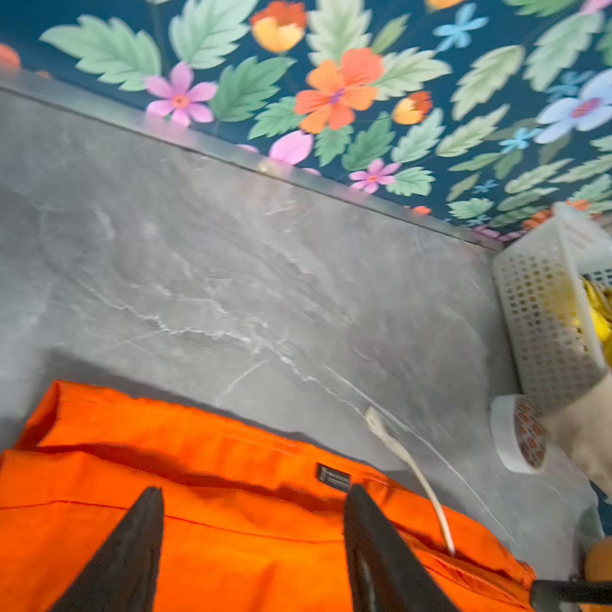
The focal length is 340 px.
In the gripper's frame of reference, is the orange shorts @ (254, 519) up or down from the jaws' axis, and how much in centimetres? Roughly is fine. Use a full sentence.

In the wrist camera image, the vertical offset of the orange shorts from the gripper's pointing line is 13 cm down.

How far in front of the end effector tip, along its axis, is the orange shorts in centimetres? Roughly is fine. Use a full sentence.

To be level with the orange shorts, the gripper must still advance 8 cm.

